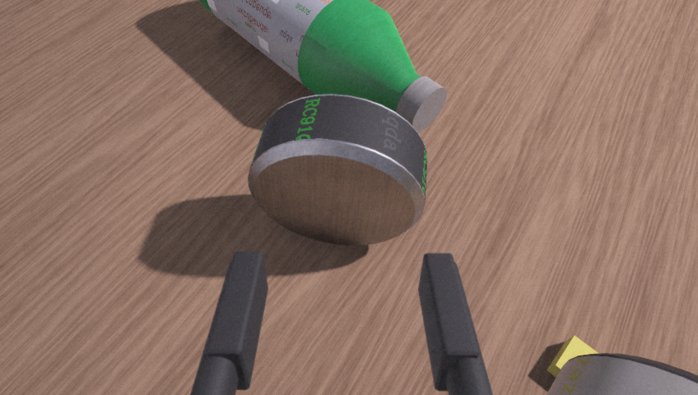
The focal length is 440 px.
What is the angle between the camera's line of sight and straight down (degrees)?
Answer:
About 33 degrees
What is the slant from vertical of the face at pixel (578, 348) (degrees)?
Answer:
About 90 degrees
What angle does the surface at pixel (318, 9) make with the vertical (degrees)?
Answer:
About 68 degrees
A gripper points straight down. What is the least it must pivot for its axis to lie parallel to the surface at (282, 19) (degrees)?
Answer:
About 39 degrees
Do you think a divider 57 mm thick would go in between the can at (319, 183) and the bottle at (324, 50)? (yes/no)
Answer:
No
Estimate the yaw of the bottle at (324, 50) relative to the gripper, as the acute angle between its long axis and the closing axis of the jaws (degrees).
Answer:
About 47 degrees
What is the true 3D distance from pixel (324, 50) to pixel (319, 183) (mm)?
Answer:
About 98 mm
